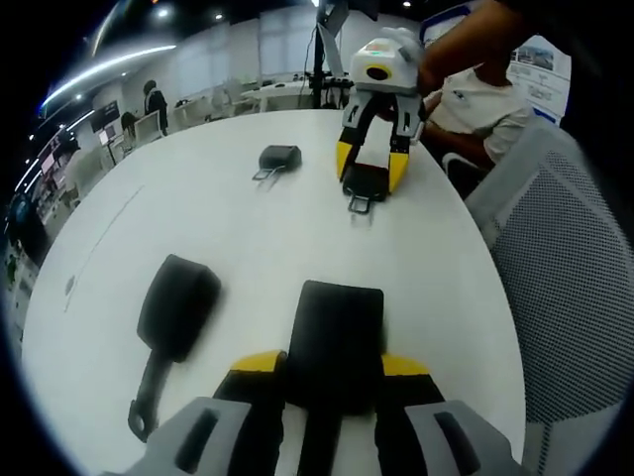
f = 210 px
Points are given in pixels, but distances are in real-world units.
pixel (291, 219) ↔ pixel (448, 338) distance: 17 centimeters
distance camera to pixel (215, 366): 11 centimeters
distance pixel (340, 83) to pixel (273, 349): 89 centimeters
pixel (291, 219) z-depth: 20 centimeters
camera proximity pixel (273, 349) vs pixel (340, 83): pixel (273, 349)
